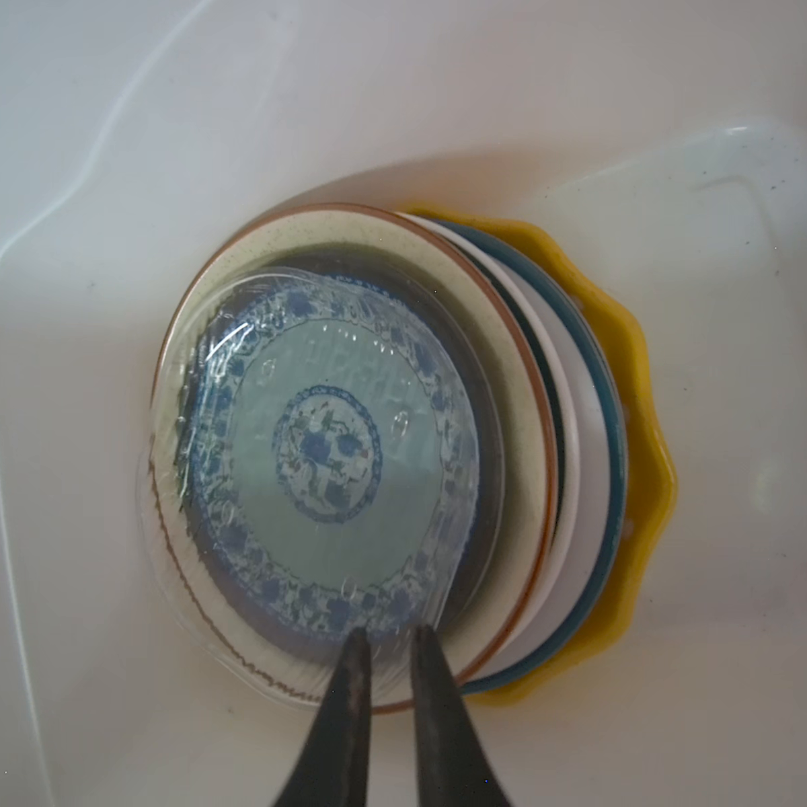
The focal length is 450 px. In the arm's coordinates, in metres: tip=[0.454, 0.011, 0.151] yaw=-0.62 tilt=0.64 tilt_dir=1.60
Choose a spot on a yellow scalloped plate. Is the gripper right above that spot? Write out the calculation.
Yellow scalloped plate: at (640, 419)
Going straight down, the gripper lands at: (463, 555)
Error right in the image ≈ 0.056 m
Error up in the image ≈ 0.044 m
Image right, in the arm's axes = (cos(yaw), sin(yaw)) = (cos(-0.62), sin(-0.62)) = (0.814, -0.581)
Image up, in the arm's axes = (-sin(yaw), cos(yaw)) = (0.581, 0.814)
Move = error right × image right + error up × image up = 0.056 × (0.814, -0.581) + 0.044 × (0.581, 0.814) = (0.071, 0.003) m
Goal = tip + move = (0.454, 0.011) + (0.071, 0.003) = (0.525, 0.014) m
Length of the move = √(0.071² + 0.003²) = 0.071 m
Lined up (within 0.02 m)? 0.071 ≥ 0.02, so no
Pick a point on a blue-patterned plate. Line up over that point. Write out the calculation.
Blue-patterned plate: at (325, 453)
Going straight down, the gripper lands at: (463, 555)
Error right in the image ≈ -0.062 m
Error up in the image ≈ 0.030 m
Image right, in the arm's axes = (cos(yaw), sin(yaw)) = (cos(-0.62), sin(-0.62)) = (0.814, -0.581)
Image up, in the arm's axes = (-sin(yaw), cos(yaw)) = (0.581, 0.814)
Move = error right × image right + error up × image up = -0.062 × (0.814, -0.581) + 0.030 × (0.581, 0.814) = (-0.033, 0.060) m
Goal = tip + move = (0.454, 0.011) + (-0.033, 0.060) = (0.421, 0.071) m
Length of the move = √((-0.033)² + 0.060²) = 0.068 m
Lined up before the move (within 0.02 m)? 0.068 ≥ 0.02, so no
